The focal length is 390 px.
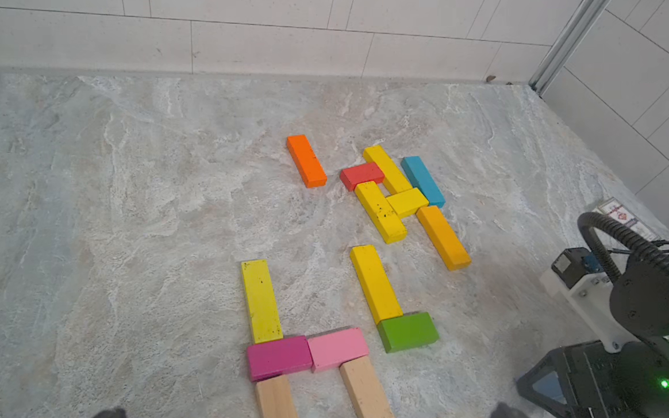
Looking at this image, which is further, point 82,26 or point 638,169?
point 638,169

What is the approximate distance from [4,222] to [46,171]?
2.91 inches

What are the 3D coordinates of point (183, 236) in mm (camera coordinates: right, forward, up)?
(-169, 419, -28)

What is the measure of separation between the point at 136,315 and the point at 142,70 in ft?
1.298

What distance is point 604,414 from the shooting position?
1.094ft

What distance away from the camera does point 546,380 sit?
386 millimetres

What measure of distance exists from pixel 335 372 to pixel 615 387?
0.788ft

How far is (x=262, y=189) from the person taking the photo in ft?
1.603

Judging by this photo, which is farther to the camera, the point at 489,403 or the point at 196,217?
the point at 196,217

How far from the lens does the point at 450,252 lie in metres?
0.493

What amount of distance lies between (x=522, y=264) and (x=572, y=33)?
570 millimetres

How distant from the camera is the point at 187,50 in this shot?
0.598 m

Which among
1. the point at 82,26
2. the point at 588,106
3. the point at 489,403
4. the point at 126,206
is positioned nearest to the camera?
the point at 489,403

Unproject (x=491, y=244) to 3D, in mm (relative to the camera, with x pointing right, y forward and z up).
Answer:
(210, 535, -45)

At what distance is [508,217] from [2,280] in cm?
61.5

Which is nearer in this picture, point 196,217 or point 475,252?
point 196,217

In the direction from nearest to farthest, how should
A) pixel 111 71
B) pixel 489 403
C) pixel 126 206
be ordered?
1. pixel 489 403
2. pixel 126 206
3. pixel 111 71

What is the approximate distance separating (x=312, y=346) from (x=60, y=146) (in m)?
0.379

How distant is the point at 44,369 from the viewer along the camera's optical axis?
311 millimetres

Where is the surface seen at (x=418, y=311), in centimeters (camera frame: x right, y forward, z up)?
(9.2, 44.0, -10.8)

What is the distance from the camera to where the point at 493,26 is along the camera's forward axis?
2.514 ft

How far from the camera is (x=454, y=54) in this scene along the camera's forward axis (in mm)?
784

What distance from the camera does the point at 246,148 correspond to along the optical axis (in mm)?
533
